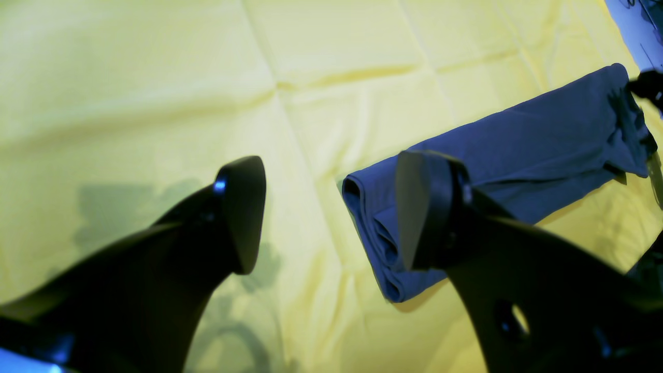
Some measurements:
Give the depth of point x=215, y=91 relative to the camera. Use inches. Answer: 11.5 in
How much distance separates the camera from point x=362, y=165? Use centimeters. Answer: 31.7 cm
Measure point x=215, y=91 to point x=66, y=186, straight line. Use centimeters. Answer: 15.4 cm
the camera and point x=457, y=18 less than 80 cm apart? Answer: Yes
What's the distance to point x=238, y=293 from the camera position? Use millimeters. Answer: 253 mm
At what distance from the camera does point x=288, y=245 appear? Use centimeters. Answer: 27.4 cm
